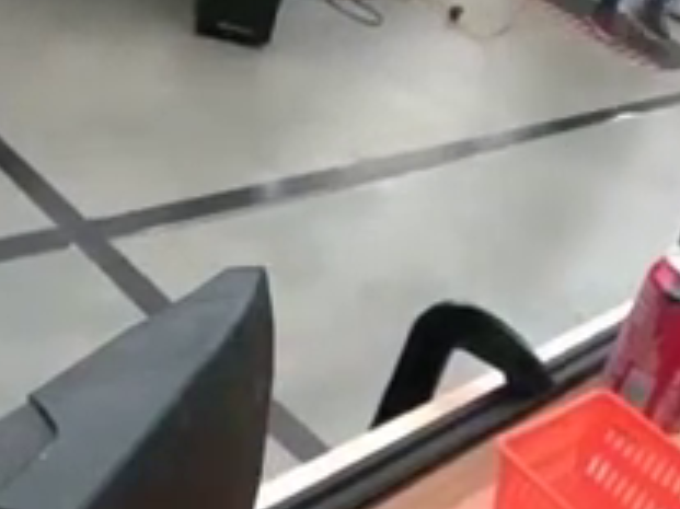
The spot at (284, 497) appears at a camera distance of 57 centimeters.
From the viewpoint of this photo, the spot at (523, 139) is 355 centimeters away.
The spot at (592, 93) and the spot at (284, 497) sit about 383 centimeters from each other.
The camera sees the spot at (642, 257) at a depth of 304 centimeters.
